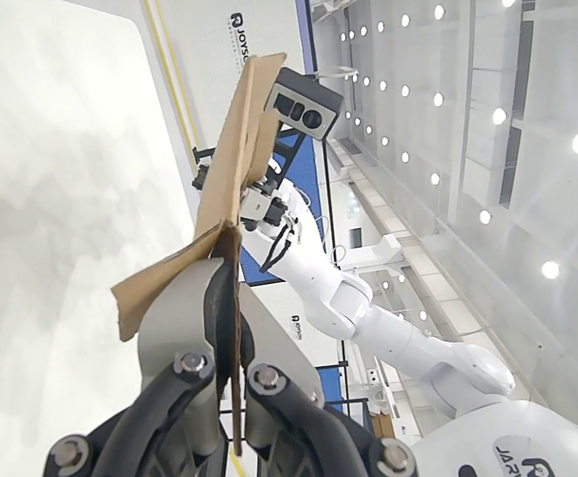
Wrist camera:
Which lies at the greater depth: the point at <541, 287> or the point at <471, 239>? I'd go with the point at <471, 239>.
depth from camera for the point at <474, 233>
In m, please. Looks like 5.04 metres.
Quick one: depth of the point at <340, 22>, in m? 6.65 metres or so.
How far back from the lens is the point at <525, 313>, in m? About 4.19 metres from the camera.
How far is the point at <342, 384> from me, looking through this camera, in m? About 3.83 metres from the camera.
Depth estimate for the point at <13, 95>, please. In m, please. Around 0.25 metres.
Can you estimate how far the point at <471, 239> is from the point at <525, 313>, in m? ~1.26 metres
